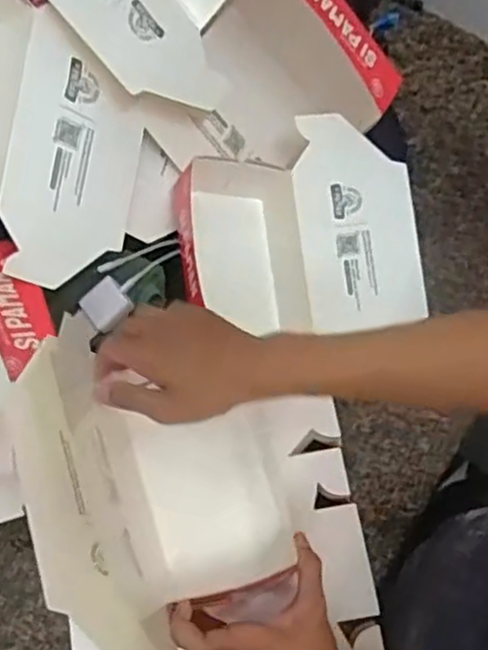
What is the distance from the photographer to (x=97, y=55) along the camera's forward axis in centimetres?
65.6

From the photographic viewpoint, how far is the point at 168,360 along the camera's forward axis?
485 mm

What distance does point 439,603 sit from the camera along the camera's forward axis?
1.602 feet

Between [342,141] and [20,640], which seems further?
[342,141]

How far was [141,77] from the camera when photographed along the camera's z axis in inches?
26.39

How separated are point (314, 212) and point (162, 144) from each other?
0.563ft

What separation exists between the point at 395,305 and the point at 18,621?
19.83 inches

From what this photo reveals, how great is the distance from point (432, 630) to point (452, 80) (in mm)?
694

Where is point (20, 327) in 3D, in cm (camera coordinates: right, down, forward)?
(-19.8, 0.9, 58.1)

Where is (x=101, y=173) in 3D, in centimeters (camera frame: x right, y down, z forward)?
(-14.0, -13.6, 68.1)

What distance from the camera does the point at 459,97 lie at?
894 mm

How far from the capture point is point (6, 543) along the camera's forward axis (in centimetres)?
62.5

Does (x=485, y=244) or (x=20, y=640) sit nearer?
(x=20, y=640)

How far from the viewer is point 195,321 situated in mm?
503

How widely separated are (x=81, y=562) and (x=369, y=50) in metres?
0.573

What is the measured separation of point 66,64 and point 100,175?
0.310 ft

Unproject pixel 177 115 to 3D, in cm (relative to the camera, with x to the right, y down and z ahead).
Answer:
(-6.8, -19.9, 72.8)

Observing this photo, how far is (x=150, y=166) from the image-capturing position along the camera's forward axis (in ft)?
2.379

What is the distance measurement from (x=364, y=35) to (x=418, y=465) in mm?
426

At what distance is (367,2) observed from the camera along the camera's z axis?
0.912 metres
